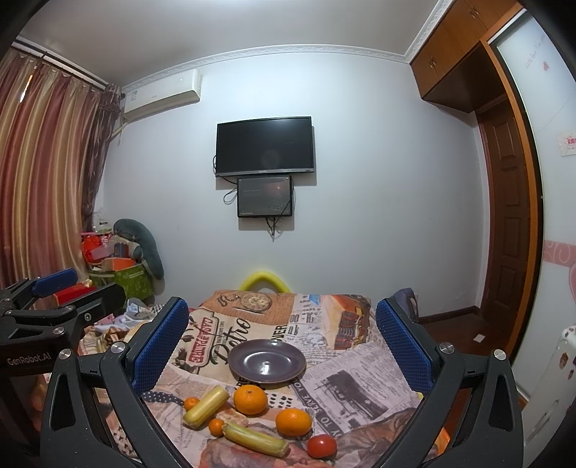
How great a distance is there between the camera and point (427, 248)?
153.5cm

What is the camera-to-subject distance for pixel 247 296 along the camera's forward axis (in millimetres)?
898

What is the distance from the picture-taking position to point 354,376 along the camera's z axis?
0.43 m

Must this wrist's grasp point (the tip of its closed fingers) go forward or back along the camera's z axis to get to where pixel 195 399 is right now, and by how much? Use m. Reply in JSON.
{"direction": "forward", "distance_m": 0.193}

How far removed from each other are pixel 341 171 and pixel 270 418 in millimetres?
1546

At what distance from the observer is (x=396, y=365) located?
450mm

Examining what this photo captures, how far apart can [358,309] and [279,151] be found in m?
1.17

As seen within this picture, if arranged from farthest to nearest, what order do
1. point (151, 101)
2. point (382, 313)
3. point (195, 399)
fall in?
1. point (151, 101)
2. point (195, 399)
3. point (382, 313)

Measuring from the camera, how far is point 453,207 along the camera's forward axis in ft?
4.86

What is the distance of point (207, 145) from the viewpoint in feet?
5.24

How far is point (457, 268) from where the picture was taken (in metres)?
1.52

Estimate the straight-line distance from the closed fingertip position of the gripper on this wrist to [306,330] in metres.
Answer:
0.62

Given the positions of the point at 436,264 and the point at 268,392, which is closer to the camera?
the point at 268,392

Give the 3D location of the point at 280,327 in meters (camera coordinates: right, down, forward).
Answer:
(-0.004, 0.302, 0.713)

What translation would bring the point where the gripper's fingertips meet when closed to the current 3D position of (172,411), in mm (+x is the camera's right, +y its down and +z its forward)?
(-207, 291, 159)

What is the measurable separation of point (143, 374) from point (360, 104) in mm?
1934

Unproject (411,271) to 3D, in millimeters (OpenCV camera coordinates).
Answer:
(1043, 270, 1562)

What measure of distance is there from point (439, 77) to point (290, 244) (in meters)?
1.81

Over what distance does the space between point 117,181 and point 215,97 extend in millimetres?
1220

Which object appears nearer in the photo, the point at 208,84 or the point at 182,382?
the point at 182,382

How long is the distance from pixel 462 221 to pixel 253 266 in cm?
185.5

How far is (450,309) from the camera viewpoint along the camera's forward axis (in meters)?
1.57

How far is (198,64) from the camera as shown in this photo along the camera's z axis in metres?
1.53

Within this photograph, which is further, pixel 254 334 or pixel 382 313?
pixel 254 334

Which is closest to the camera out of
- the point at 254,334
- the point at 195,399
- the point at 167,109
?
the point at 195,399

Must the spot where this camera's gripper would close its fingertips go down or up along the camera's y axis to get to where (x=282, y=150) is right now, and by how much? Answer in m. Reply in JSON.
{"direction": "up", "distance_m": 0.656}

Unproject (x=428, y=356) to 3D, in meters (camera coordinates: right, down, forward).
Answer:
(0.056, 0.045, 0.062)
